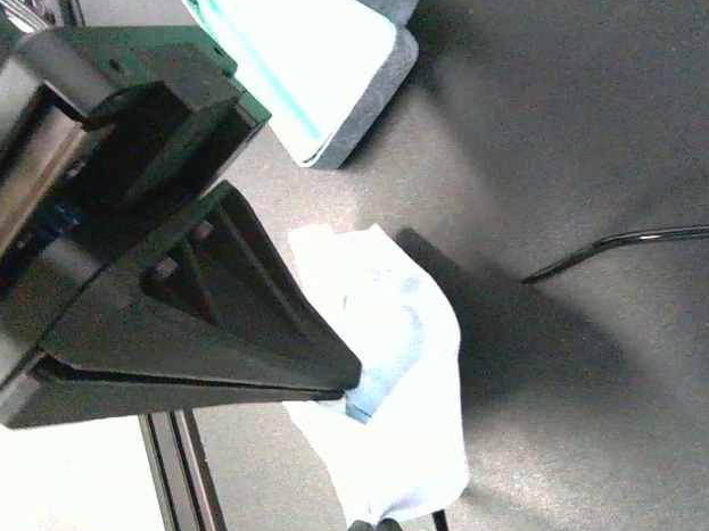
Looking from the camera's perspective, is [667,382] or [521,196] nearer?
[667,382]

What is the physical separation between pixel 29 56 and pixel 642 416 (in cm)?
15.9

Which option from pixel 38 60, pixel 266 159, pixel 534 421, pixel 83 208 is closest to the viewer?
pixel 38 60

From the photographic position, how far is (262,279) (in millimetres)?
137

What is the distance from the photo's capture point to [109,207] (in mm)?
97

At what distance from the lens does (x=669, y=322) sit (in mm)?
133

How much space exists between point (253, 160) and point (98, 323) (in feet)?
0.621

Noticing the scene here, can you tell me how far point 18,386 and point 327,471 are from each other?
6.05 inches

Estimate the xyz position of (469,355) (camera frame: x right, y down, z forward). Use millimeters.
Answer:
(41, 32, 173)

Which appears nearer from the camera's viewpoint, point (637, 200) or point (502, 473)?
point (637, 200)

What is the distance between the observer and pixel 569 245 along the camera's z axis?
151mm

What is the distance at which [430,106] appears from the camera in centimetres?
18.7

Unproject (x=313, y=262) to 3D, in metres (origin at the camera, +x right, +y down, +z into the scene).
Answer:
(-0.014, -0.001, 0.166)

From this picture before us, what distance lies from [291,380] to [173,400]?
0.095ft

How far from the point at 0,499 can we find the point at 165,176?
63.1cm

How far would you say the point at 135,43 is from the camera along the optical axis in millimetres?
91

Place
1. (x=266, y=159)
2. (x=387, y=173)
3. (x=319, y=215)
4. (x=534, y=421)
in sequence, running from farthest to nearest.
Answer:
(x=266, y=159)
(x=319, y=215)
(x=387, y=173)
(x=534, y=421)

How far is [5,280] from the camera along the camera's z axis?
0.087m

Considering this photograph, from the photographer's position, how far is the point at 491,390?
16.7 cm

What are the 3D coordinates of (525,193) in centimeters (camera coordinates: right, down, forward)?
(5.6, -2.4, 16.1)

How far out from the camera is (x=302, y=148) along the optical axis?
209 mm

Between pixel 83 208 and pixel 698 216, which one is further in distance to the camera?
pixel 698 216

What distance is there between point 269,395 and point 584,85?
0.131m
